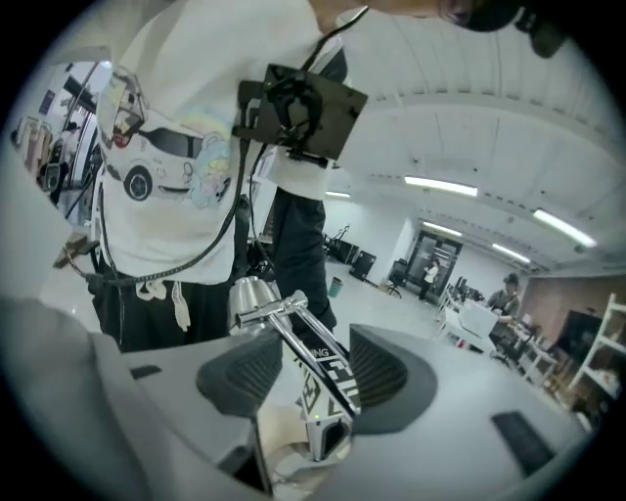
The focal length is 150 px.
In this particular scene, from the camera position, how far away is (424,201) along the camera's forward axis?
3383 mm

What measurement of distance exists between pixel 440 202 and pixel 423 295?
3.379 m

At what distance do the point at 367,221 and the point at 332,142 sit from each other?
4710 mm

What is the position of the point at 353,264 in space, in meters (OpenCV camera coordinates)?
(1.250, 0.401, 4.673)

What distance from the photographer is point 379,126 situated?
1.684 metres

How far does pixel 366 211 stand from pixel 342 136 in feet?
15.772

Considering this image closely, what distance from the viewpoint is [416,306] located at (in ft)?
11.732

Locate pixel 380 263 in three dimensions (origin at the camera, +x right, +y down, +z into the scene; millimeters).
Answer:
(1974, 345, 4256)

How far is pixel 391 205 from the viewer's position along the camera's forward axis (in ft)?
13.226

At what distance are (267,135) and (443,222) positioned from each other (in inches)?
215.53

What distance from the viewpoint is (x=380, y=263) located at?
4.236 metres

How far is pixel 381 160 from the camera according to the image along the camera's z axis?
2588 mm

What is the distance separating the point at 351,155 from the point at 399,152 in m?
1.113

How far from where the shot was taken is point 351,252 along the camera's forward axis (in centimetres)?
473.7

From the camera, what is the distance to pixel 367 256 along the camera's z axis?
4.425 metres

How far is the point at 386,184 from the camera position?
3347mm

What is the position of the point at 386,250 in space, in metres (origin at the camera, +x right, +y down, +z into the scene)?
(2.139, -0.041, 4.135)

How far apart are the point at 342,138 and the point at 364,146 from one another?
117.92 inches
